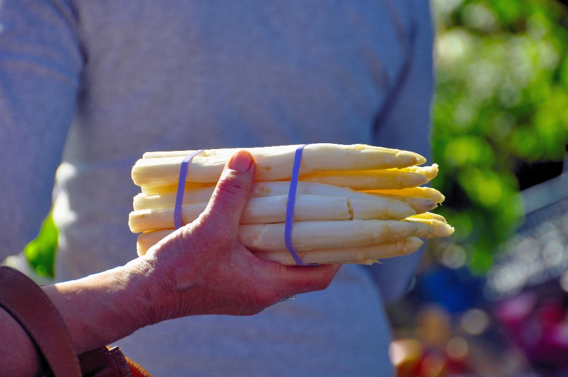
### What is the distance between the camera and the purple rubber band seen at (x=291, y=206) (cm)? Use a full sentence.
The purple rubber band seen at (x=291, y=206) lies at roughly 57.9 cm from the camera.

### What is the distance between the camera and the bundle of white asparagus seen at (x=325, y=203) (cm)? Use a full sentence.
The bundle of white asparagus seen at (x=325, y=203) lies at roughly 57.8 cm from the camera.

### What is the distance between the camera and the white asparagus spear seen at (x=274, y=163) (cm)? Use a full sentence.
The white asparagus spear seen at (x=274, y=163) lies at roughly 58.8 cm from the camera.

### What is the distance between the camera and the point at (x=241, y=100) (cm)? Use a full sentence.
The point at (x=241, y=100) lies at roughly 69.2 cm from the camera.

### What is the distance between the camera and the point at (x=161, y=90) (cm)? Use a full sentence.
The point at (x=161, y=90) lies at roughly 68.6 cm from the camera.

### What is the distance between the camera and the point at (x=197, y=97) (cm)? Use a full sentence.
The point at (x=197, y=97) lies at roughly 68.6 cm from the camera.

